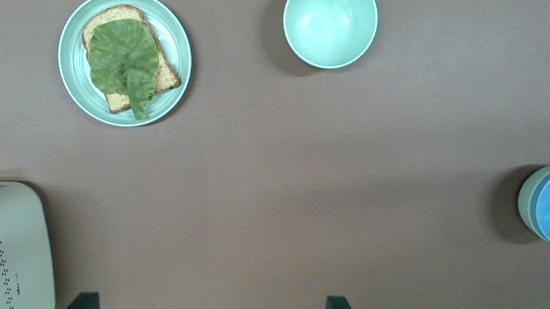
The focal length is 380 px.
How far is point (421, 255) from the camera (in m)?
0.657
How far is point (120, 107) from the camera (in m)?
0.586
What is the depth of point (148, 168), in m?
0.626
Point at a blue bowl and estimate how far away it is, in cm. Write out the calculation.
Position in the image: (331, 15)
Edge pixels: (283, 19), (377, 19)
Apparent size = 377 - 283 = 94 px
Actual size ~ 13.5 cm
Distance = focal length * actual size / apparent size = 380 * 13.5 / 94 = 54.6 cm
